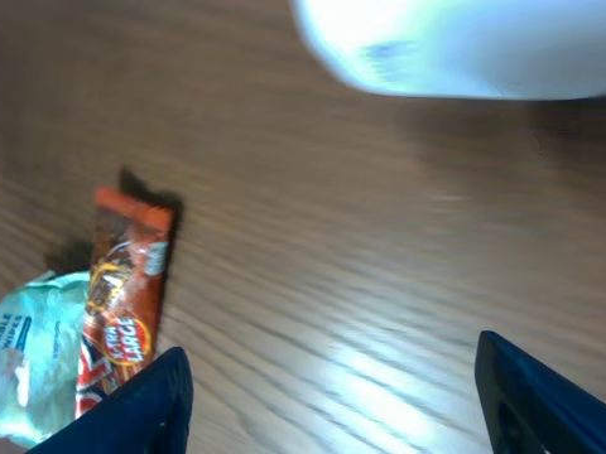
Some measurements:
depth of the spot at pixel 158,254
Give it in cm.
I'd estimate 21.9 cm.
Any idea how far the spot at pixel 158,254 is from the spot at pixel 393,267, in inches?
Close to 4.9 in.
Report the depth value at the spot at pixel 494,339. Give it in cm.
I'd say 8.7 cm.
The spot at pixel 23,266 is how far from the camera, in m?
0.297 m.
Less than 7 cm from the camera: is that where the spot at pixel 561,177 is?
no
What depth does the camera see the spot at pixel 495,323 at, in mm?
The spot at pixel 495,323 sits about 154 mm away.
